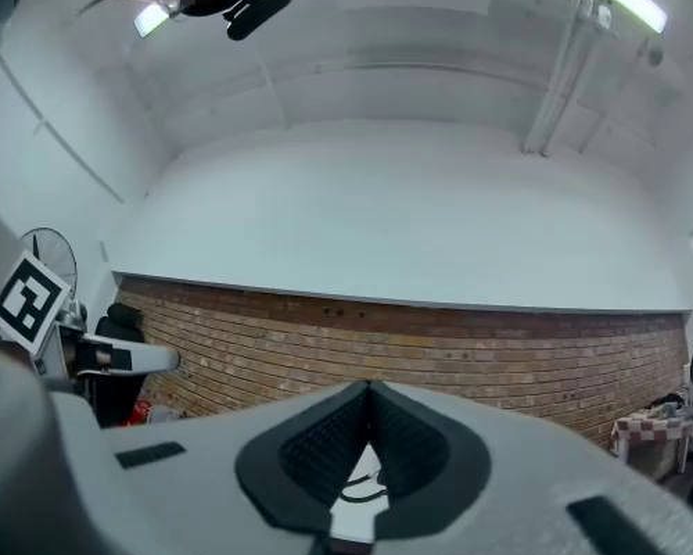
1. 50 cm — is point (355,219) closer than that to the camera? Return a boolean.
false
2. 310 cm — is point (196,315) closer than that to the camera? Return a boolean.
true
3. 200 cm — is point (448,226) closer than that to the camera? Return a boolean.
true
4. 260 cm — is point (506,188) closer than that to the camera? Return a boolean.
true
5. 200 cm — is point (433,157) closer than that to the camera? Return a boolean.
true
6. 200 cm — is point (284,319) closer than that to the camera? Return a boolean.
true
